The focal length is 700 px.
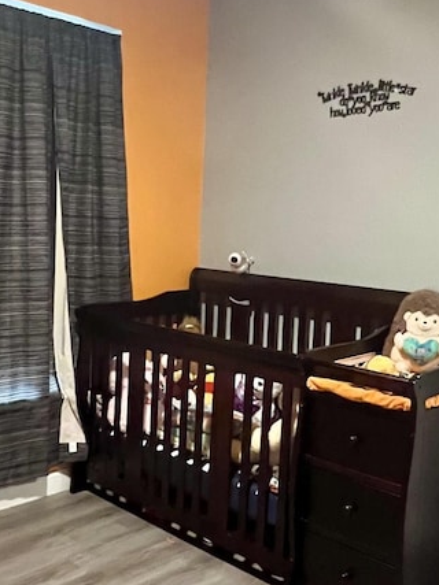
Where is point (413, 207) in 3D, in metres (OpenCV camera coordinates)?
(0.79, -0.35, 2.79)

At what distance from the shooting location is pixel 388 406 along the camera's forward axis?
2.01m

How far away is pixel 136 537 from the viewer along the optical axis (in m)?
2.80

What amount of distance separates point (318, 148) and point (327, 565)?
176cm

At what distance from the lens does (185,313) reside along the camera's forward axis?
359 cm

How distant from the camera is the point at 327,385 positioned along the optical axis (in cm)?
218

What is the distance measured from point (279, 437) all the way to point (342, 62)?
165 cm

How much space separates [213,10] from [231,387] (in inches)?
81.7

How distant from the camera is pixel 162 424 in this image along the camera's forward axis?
2.89 meters

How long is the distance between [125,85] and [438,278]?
1.69m

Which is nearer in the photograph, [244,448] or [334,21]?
[244,448]

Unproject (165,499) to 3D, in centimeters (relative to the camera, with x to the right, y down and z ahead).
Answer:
(-21, 82, 283)

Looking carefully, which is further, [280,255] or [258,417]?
[280,255]

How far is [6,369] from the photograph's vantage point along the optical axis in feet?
9.65

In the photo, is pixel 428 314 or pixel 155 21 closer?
pixel 428 314

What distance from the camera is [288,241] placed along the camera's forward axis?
327 cm

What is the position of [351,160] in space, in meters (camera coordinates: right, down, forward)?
(0.58, -0.58, 3.00)

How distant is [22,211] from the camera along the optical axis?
9.61 feet

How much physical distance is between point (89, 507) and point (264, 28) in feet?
7.73

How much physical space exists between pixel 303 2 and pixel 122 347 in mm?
1762

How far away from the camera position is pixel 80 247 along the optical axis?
3146mm
